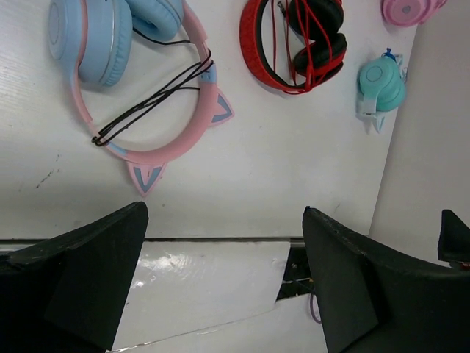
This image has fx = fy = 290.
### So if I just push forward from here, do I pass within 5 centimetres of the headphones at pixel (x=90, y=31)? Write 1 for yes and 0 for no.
0

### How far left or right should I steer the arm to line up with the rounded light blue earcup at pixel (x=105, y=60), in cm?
The TCP must translate sideways to align with the rounded light blue earcup at pixel (x=105, y=60), by 10.7 centimetres left.

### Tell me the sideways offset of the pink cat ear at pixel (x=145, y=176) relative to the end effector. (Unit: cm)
Taken left-right from the claw, the pink cat ear at pixel (x=145, y=176) is located 10.1 centimetres left.

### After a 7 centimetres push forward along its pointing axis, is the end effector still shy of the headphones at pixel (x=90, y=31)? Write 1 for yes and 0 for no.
1

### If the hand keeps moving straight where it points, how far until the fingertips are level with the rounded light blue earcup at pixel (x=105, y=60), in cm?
Only counting the approach direction, the rounded light blue earcup at pixel (x=105, y=60) is forward of the fingertip plane by 15.2 centimetres.

